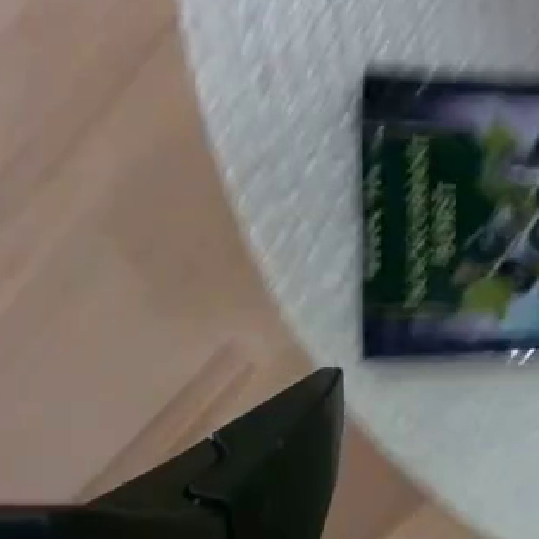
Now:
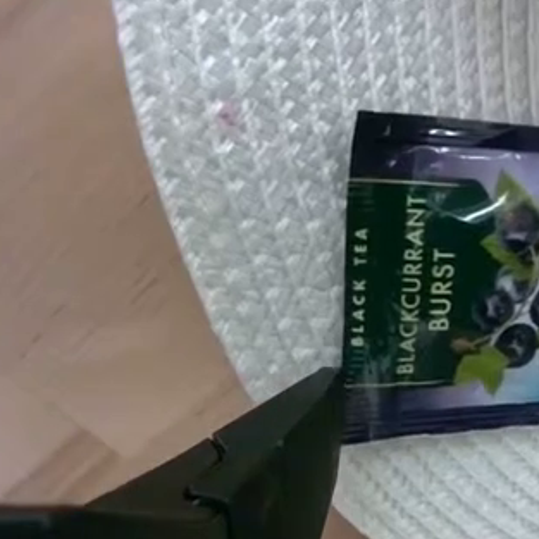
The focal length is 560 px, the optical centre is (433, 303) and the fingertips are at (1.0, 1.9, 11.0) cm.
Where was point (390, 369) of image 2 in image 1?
[404, 294]
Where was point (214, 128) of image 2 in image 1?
[254, 89]
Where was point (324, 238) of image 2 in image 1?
[345, 178]
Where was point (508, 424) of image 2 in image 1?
[517, 345]
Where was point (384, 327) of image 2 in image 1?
[398, 254]
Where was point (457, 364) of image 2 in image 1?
[463, 292]
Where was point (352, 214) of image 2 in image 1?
[366, 157]
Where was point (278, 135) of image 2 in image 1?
[305, 91]
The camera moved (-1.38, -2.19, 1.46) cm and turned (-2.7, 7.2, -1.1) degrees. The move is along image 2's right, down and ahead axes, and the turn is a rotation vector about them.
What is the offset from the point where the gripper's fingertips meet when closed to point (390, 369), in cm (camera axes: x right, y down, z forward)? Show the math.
Match in image 1: (404, 294)
Lens distortion: small
With the camera's turn undone = (404, 294) rotated by (2.7, -7.2, 1.1) degrees = (333, 266)
Shift in y = 266 - 369 = -103 px
Pixels from centre = 266 - 303 = -37 px
Depth = (focal length * move down - pixels from centre * move ahead) / shift = (560 * (-2.19) - (-37) * 1.46) / (-103) = (-1226.4 - (-54.02)) / (-103) = -1172.38 / (-103) = 11.4 cm
Right of the camera = (x - centre x) * depth / focal length = (390 - 433) * 11.4 / 560 = -0.9 cm
Down from the camera = (y - centre y) * depth / focal length = (369 - 303) * 11.4 / 560 = 1.3 cm
From the fingertips = (right, down, depth) - fingertips = (-0.9, 1.3, 11.4) - (1.0, 1.9, 11.0) = (-1.9, -0.6, 0.4) cm
If I closed now, would that point be between the fingertips? maybe
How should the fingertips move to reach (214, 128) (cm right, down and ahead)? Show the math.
Match in image 1: (254, 89)
Lens distortion: small
With the camera's turn undone = (254, 89) rotated by (2.7, -7.2, 1.1) degrees = (173, 42)
Shift in y = 42 - 128 = -86 px
Pixels from centre = 42 - 303 = -261 px
Depth = (focal length * move down - pixels from centre * move ahead) / shift = (560 * (-2.19) - (-261) * 1.46) / (-86) = (-1226.4 - (-381.06)) / (-86) = -845.34 / (-86) = 9.8 cm
Right of the camera = (x - centre x) * depth / focal length = (214 - 433) * 9.8 / 560 = -3.8 cm
Down from the camera = (y - centre y) * depth / focal length = (128 - 303) * 9.8 / 560 = -3.1 cm
From the fingertips = (right, down, depth) - fingertips = (-3.8, -3.1, 9.8) - (1.0, 1.9, 11.0) = (-4.8, -5.0, -1.2) cm
If I closed now, would that point be between the fingertips? no
